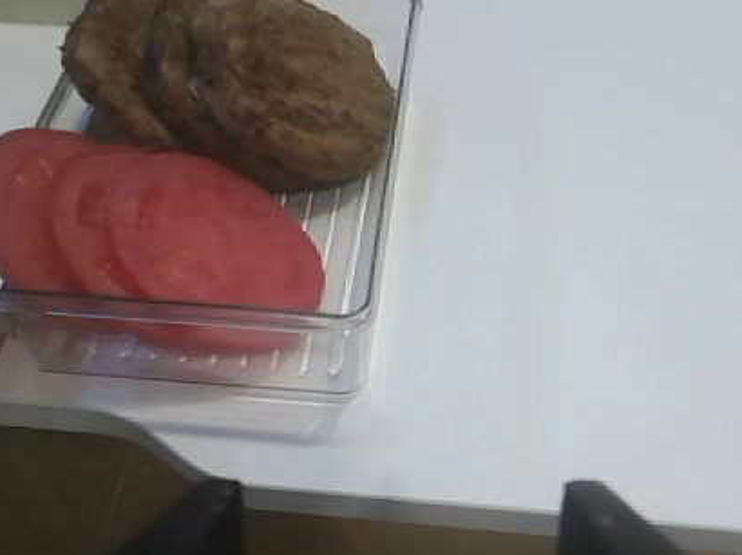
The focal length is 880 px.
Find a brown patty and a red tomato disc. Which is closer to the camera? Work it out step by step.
Brown patty: at (297, 87), depth: about 35.4 cm
Red tomato disc: at (15, 165), depth: about 30.0 cm
Depths: 30.0 < 35.4
Closer to the camera: red tomato disc
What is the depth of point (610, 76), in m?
0.42
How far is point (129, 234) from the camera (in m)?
0.30
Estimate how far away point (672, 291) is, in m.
0.35
